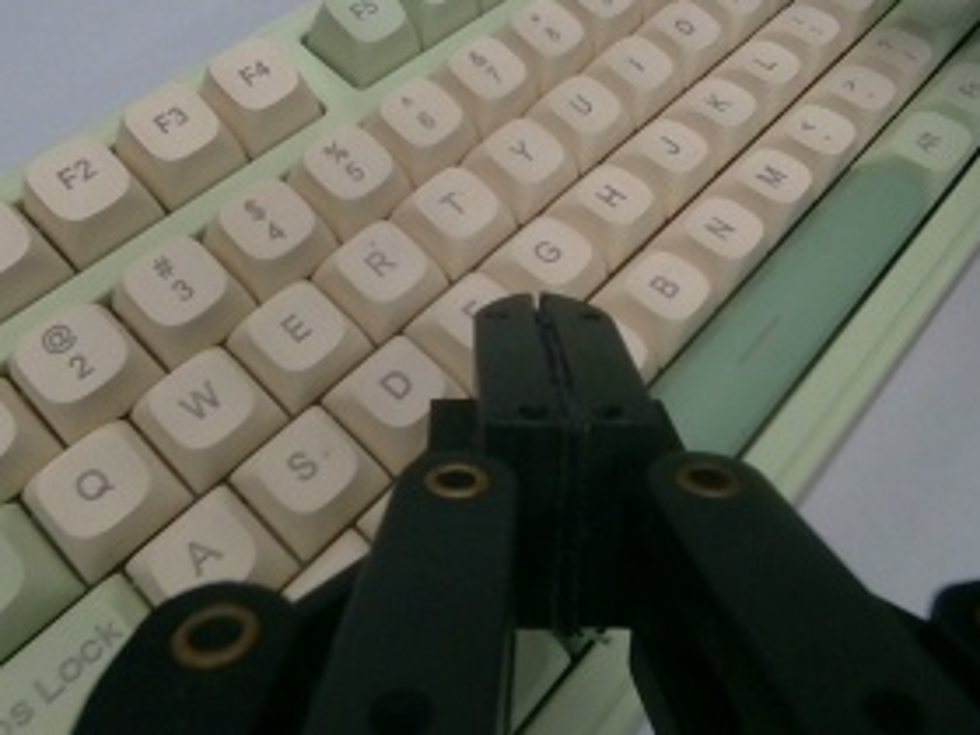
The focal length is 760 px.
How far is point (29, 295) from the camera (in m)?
0.13
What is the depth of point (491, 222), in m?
0.14
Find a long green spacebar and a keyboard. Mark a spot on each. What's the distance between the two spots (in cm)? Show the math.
Long green spacebar: pixel (726, 383), depth ≈ 12.7 cm
Keyboard: pixel (642, 106), depth ≈ 16.2 cm
Gap in the image plane ≈ 5.6 cm
Depth gap = 16.2 − 12.7 = 3.5 cm
Total distance = √(gap in the image plane² + depth gap²) = √(5.6² + 3.5²) = 6.6 cm
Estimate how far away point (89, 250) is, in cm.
13.1
